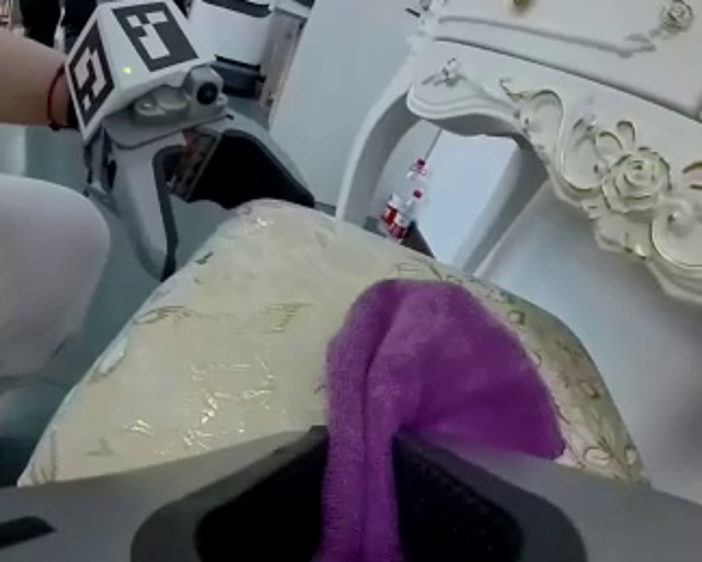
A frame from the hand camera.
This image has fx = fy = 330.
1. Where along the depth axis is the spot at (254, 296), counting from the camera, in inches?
6.2 in
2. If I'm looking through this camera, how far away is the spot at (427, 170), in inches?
45.6 in
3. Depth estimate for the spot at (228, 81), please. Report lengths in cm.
207.4 cm
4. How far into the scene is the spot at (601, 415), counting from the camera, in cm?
18.9 cm
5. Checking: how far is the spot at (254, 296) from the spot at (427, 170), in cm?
113.5 cm
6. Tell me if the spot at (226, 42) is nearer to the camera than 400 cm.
yes
